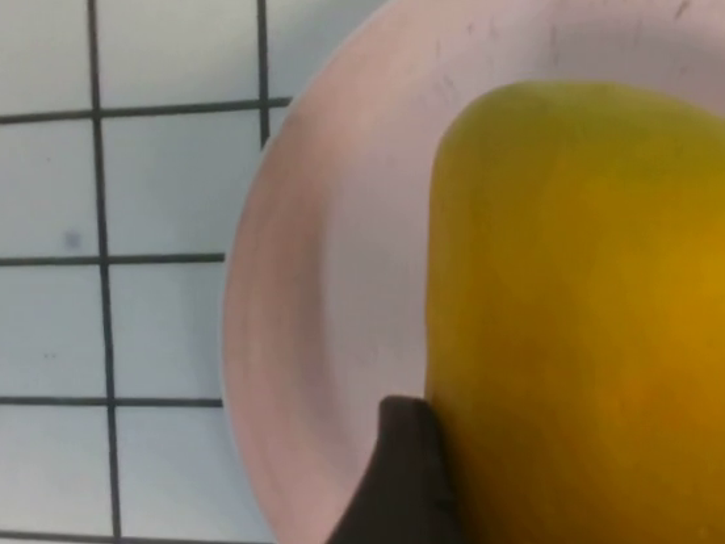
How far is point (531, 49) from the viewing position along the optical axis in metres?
0.20

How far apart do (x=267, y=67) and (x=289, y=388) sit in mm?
86

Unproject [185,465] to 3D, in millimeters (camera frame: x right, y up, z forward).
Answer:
(-50, -55, 222)

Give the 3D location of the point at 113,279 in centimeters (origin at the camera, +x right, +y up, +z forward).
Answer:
(-7.1, -0.2, 22.5)

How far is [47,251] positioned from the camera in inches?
9.04

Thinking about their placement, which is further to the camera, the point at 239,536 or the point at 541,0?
the point at 239,536

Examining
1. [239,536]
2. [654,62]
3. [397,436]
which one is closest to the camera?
[397,436]

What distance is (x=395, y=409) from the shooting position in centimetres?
11.1

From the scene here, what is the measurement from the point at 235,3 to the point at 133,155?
1.98 inches

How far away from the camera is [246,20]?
215 mm

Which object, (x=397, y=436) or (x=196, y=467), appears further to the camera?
(x=196, y=467)

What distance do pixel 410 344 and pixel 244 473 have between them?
5.3 cm

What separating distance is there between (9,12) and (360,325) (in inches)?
5.36

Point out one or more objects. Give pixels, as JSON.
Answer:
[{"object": "mango", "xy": [595, 350]}]

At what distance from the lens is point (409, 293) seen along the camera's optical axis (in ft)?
0.68

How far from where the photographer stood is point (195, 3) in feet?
0.72

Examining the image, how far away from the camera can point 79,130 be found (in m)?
0.23

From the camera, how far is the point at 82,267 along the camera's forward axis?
228 mm
